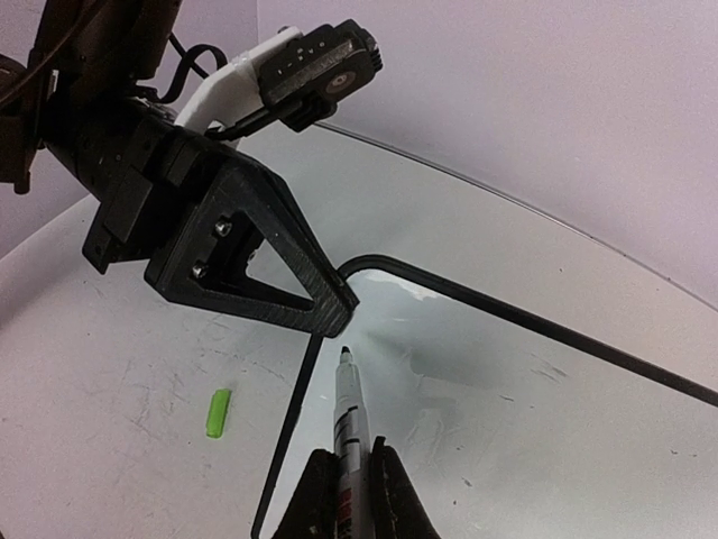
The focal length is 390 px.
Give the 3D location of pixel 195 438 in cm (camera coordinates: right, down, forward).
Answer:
(-12.8, 13.9, 28.4)

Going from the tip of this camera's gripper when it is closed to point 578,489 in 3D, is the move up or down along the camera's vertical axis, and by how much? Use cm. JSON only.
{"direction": "down", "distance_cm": 4.7}

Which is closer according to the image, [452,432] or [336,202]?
[452,432]

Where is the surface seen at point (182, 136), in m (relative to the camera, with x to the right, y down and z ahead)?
(-0.061, -0.049, 0.126)

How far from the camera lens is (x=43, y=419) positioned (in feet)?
0.89

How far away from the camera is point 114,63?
14.0 cm

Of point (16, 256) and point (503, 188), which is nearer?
point (16, 256)

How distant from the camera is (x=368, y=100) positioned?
63.7cm

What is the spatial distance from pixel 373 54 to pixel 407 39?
46.7 cm

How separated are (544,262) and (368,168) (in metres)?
0.29

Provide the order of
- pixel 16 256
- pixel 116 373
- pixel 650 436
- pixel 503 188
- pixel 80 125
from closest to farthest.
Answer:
1. pixel 650 436
2. pixel 80 125
3. pixel 116 373
4. pixel 16 256
5. pixel 503 188

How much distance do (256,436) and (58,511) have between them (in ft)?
0.65

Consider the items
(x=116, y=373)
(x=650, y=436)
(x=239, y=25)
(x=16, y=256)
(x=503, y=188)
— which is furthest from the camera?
(x=239, y=25)

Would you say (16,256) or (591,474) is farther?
(16,256)

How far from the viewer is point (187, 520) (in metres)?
0.24

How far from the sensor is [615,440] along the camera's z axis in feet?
0.41

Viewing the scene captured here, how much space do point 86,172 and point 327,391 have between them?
0.16 m

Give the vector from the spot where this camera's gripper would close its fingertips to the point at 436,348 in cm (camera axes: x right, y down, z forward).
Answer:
(3.2, -2.0, 5.5)

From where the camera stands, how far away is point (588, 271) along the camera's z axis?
440 millimetres

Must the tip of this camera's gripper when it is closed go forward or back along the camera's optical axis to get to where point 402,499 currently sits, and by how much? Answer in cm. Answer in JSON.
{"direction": "back", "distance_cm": 2.7}

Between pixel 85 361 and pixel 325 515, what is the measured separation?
36.7cm

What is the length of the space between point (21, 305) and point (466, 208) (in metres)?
0.60

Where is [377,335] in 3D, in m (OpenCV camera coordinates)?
(0.011, 0.027, 0.159)

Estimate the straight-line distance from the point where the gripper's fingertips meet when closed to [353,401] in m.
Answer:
0.02

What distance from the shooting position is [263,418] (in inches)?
11.89

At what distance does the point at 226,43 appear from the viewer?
25.58 inches

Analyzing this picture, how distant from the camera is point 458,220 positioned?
49.2 centimetres
